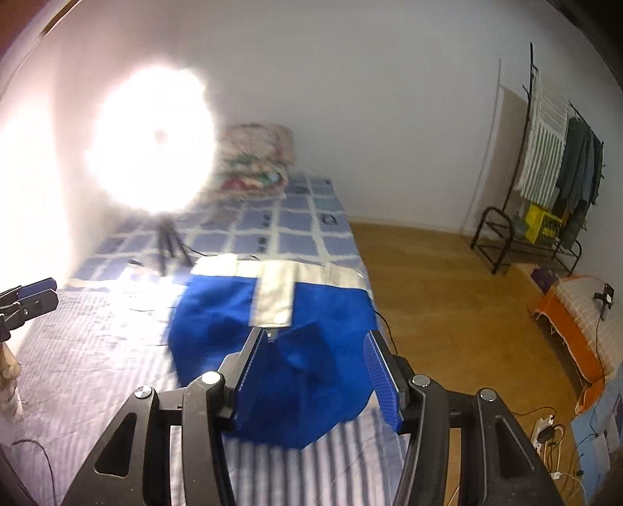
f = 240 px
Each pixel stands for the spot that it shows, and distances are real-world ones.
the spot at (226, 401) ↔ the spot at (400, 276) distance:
115.3 centimetres
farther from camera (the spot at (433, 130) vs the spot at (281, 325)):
The spot at (433, 130)
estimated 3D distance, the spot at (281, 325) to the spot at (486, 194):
183.7 centimetres
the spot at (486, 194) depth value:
140.4 centimetres
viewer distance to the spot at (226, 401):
6.7 centimetres
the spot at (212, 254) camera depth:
62.3 centimetres
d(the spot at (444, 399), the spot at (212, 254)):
65.0 centimetres
